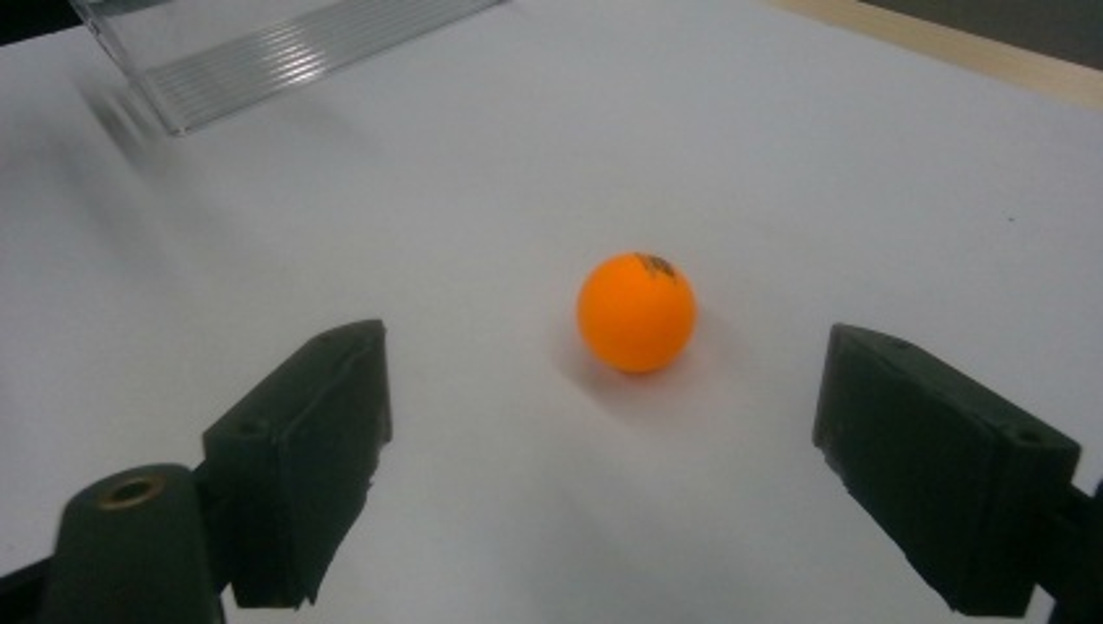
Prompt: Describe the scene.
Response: An orange ball with a dark printed mark sits on a plain white surface between two dark gripper fingers. A clear, ridged plastic object is at the upper left, and a light tan edge runs across the upper right corner.

Prompt: Now determine: the orange ball at (636, 313) or the white tabletop at (805, 167), which is farther from the camera?
Response: The white tabletop

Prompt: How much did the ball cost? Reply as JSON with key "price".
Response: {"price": "can't tell from the photo"}

Prompt: Ignore everything else; how wide is the orange ball at (636, 313)? In centimeters, please. Roughly is fine. Write numbers in words.
Response: Four centimetres

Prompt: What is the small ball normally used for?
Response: Playing table tennis

